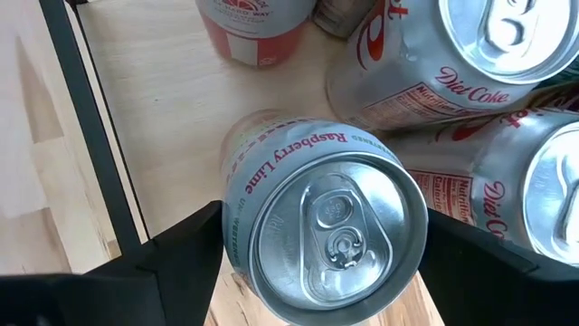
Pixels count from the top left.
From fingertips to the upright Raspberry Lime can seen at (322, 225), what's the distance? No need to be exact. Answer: The upright Raspberry Lime can seen at (322, 225) is 3 centimetres away.
